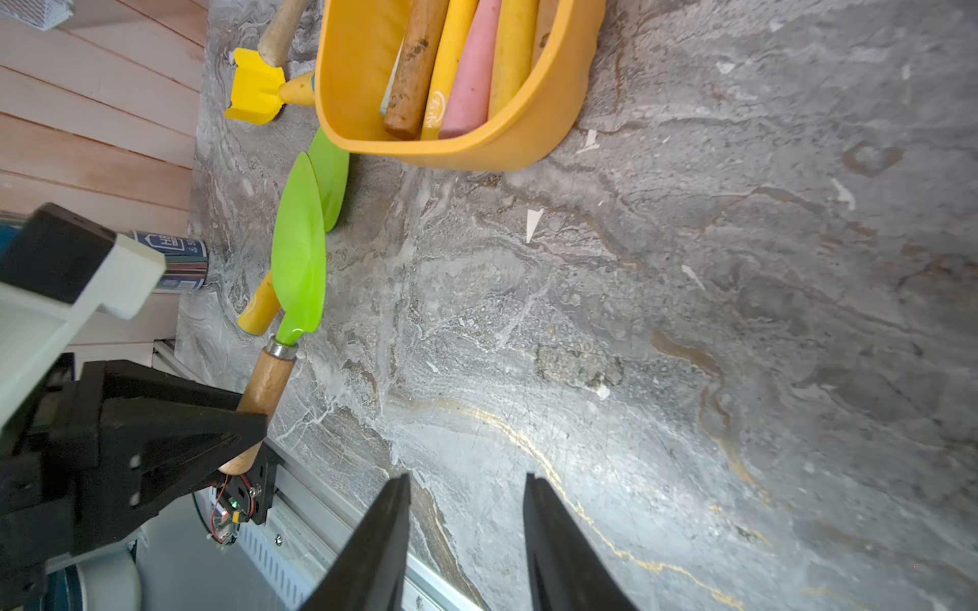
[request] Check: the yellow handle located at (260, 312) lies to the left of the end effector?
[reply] yes
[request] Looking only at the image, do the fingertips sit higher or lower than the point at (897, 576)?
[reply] higher
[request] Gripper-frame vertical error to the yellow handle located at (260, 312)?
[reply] down: 60 mm
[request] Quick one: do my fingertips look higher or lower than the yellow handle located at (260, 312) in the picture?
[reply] lower
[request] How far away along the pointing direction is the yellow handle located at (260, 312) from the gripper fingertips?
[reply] 210 mm
